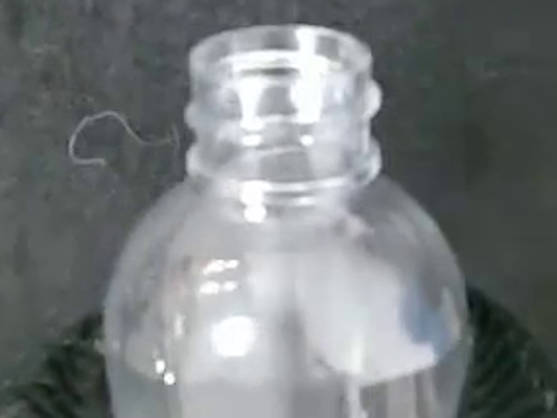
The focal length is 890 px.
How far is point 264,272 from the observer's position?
10.6 centimetres

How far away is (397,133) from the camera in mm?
144

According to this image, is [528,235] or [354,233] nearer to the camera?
[354,233]

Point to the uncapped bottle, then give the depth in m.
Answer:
[284,331], 0.104 m

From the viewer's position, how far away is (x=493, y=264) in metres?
0.153

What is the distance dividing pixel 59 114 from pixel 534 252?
0.084 m

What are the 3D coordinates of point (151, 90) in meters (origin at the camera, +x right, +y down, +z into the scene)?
(-0.021, -0.019, 0.145)

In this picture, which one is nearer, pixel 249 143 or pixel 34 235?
pixel 249 143

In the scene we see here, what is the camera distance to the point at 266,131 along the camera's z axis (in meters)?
0.105

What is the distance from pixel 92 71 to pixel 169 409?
62mm

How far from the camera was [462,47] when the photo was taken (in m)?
0.136

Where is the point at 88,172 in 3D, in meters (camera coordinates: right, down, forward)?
(-0.032, -0.006, 0.154)

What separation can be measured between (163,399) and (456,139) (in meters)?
0.065

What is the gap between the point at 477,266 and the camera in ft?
0.504

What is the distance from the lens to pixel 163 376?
10.8cm

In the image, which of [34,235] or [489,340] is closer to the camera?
[489,340]

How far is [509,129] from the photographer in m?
0.142

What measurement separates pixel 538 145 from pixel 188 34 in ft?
0.194
